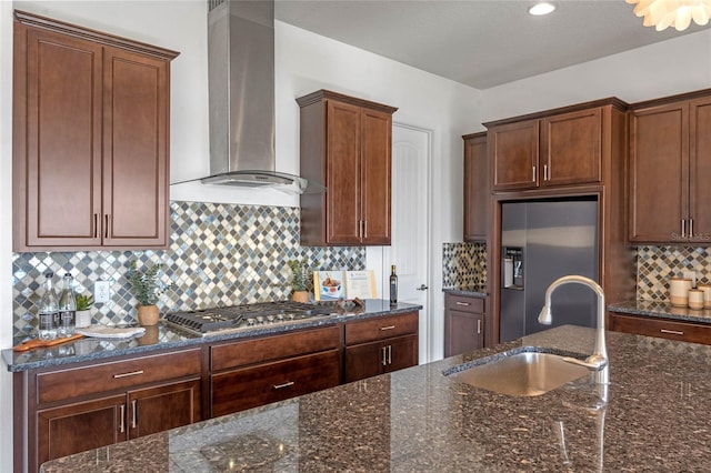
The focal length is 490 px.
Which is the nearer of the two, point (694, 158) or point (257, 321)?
point (257, 321)

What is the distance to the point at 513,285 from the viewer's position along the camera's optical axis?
4117mm

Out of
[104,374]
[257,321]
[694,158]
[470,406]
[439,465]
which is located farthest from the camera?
[694,158]

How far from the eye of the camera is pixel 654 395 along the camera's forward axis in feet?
4.73

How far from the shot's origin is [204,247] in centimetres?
312

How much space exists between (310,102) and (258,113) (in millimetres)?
545

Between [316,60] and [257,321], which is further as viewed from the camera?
[316,60]

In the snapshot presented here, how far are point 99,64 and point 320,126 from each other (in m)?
1.42

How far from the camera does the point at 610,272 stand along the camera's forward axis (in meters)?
3.58

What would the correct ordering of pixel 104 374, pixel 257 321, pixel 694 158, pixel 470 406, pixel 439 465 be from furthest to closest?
pixel 694 158 > pixel 257 321 > pixel 104 374 > pixel 470 406 > pixel 439 465

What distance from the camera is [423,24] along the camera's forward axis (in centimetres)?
356

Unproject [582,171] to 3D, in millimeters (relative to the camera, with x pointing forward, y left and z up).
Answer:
(3686, -1695, 485)

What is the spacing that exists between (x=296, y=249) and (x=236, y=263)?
48 centimetres

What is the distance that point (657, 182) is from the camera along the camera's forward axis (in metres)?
3.63

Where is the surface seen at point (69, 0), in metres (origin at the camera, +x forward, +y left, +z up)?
(2.65, 1.53, 1.26)

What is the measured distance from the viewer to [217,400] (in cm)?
248

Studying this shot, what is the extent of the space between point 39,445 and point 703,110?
429cm

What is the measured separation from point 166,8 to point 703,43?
3794 mm

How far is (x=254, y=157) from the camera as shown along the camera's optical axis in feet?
9.94

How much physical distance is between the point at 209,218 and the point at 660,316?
10.0 feet

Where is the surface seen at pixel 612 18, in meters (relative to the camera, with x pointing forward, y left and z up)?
(3.42, -1.78, 1.51)

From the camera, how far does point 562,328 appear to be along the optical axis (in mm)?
2568
